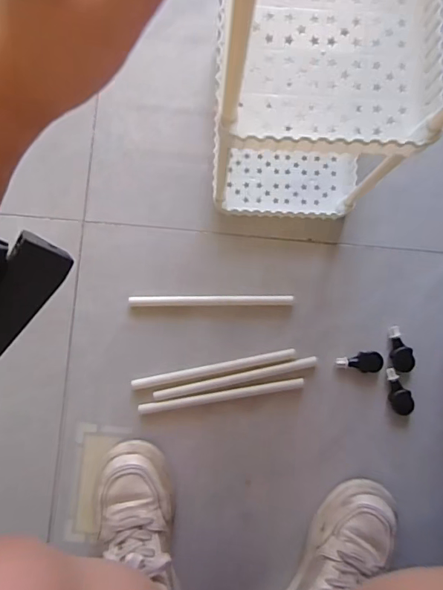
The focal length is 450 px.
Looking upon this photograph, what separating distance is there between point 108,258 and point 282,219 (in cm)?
25.4

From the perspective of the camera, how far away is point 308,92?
0.41 m

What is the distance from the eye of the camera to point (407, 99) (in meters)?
0.43

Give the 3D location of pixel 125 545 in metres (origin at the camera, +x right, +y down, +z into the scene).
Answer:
(-0.114, 0.298, 0.540)

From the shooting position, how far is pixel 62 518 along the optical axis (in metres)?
0.62

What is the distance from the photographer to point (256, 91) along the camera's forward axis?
418 millimetres

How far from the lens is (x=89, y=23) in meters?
0.16

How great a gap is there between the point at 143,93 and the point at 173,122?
0.201 feet

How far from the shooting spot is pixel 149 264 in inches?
25.63

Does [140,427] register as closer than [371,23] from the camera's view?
No

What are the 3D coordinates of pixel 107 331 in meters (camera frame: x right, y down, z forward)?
(-0.160, 0.052, 0.639)

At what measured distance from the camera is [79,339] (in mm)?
633

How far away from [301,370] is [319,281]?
0.13 meters

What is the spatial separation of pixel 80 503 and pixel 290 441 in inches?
11.70

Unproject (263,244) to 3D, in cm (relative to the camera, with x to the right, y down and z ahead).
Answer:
(6.0, -7.3, 64.9)

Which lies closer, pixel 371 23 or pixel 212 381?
pixel 371 23

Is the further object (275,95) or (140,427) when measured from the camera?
(140,427)

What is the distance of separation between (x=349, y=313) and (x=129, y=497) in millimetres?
378

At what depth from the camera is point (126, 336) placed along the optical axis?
0.64 meters

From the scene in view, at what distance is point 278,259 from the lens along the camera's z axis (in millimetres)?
646

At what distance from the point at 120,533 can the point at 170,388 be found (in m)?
0.18
